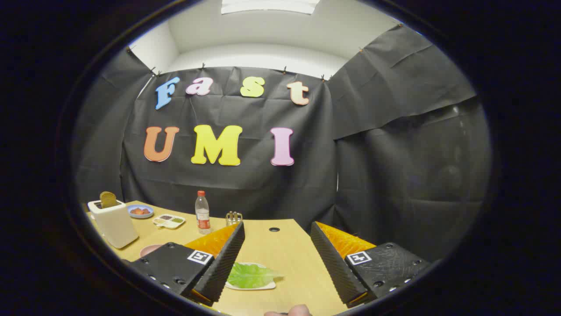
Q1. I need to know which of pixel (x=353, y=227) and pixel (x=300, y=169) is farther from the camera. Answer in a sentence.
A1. Out of pixel (x=353, y=227) and pixel (x=300, y=169), the one further from the camera is pixel (x=300, y=169).

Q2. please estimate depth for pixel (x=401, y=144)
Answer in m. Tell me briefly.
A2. The distance between the lens and pixel (x=401, y=144) is 0.518 m.

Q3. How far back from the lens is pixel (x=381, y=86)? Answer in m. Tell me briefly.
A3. The image puts pixel (x=381, y=86) at a depth of 0.585 m.

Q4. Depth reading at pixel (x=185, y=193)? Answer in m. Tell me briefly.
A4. Pixel (x=185, y=193) has a depth from the camera of 0.767 m.

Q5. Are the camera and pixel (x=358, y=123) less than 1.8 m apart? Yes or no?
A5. yes

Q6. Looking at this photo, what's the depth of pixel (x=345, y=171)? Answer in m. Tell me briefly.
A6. In camera coordinates, pixel (x=345, y=171) has a depth of 0.946 m.

